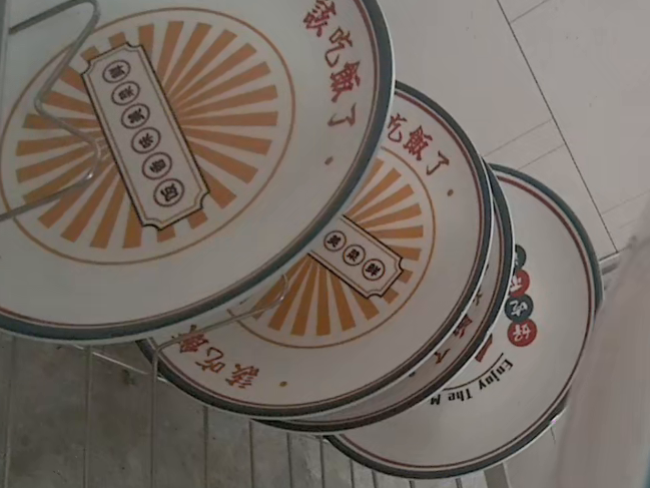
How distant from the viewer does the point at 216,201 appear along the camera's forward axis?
265mm

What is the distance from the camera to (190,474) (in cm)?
34.9

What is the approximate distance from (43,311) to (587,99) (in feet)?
1.815

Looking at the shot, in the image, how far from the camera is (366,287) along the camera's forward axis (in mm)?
331

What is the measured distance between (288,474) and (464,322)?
6.10 inches

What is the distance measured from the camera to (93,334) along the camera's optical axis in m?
0.232

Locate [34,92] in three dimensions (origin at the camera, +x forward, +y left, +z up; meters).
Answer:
(0.315, 0.106, 0.049)

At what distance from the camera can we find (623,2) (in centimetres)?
58.2

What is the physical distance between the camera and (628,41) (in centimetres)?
60.9

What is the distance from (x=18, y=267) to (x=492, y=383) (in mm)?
232

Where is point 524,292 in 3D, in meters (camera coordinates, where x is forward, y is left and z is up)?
(0.394, -0.118, -0.026)

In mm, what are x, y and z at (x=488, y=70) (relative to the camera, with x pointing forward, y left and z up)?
(633, -149, 142)

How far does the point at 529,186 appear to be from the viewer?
0.421 metres

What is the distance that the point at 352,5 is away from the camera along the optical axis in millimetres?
283

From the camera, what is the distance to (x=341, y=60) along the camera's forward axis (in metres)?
0.278

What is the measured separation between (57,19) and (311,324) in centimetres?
14.7
